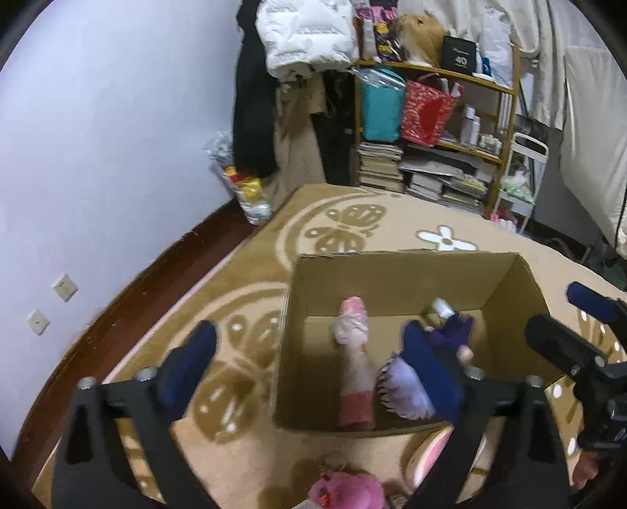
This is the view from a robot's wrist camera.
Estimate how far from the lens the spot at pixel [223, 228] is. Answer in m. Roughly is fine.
Around 1.23m
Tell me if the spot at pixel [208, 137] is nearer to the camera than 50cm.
No
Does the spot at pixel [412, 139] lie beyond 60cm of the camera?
Yes
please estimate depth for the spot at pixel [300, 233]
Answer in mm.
Around 440mm
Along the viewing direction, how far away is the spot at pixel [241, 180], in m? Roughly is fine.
Around 1.03m
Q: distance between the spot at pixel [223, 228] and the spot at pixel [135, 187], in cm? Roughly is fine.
Around 55cm
